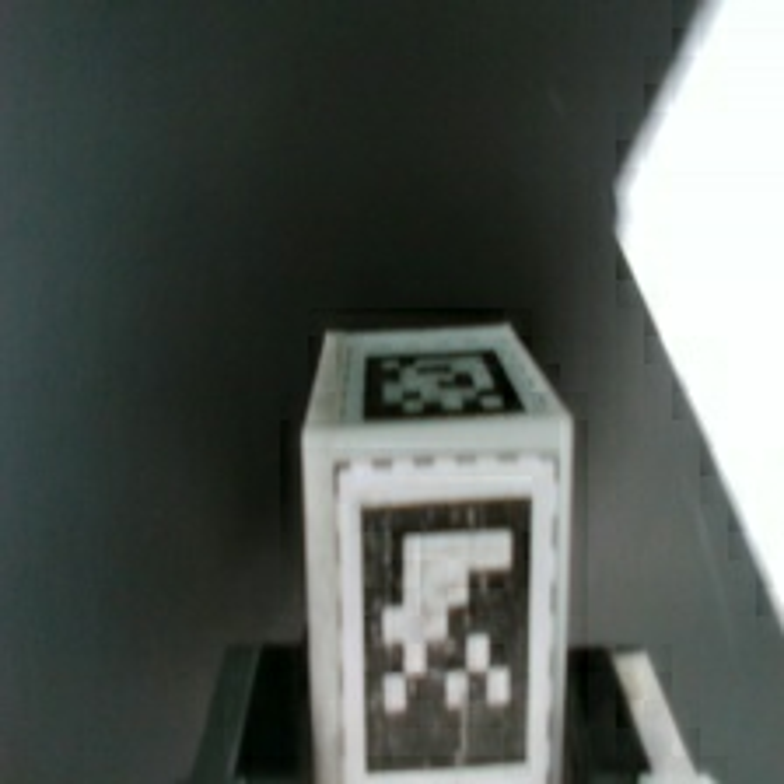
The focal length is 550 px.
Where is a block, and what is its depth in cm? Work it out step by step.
Position in the image: (435, 467)
Endpoints: (306, 554), (565, 554)
Size in pixels = 565 - 306 = 259 px
True size: about 2.8 cm
Distance from the camera = focal length * true size / size in pixels = 550 * 2.8 / 259 = 5.9 cm
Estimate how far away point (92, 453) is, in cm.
8.8
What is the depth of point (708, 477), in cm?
10.7
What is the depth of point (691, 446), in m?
0.105
